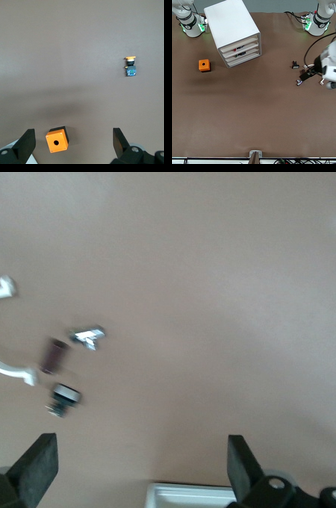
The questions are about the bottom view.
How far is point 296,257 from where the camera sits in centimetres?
53.2

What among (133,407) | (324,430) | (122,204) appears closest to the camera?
(122,204)

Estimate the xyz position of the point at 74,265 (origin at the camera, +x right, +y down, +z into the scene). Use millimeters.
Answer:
(-163, -130, 502)

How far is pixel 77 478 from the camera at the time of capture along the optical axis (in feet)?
2.08

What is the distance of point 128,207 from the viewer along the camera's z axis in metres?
0.48

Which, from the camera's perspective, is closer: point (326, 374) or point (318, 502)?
point (318, 502)

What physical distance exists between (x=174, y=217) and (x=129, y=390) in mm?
334

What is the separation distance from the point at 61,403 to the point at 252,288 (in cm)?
42.8

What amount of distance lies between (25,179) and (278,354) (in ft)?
1.81

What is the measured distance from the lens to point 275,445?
2.151ft

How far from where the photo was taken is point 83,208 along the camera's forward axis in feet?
1.56

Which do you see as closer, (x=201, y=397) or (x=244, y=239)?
(x=244, y=239)

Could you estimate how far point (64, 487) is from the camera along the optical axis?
2.098 feet

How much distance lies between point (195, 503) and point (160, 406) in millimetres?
259

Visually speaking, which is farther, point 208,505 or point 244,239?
point 208,505

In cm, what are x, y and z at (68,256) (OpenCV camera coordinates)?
(-17.2, -14.4, 49.7)

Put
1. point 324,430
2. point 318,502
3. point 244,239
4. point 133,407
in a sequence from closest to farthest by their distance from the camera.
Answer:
point 318,502 < point 244,239 < point 133,407 < point 324,430

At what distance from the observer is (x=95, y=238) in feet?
1.61

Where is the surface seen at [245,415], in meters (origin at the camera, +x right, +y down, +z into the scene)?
(0.166, 0.163, 0.624)

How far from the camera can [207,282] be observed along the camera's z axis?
0.53 m

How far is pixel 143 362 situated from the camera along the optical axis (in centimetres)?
56.7

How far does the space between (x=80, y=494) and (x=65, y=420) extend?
19.6 cm

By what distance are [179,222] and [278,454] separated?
1.789 ft
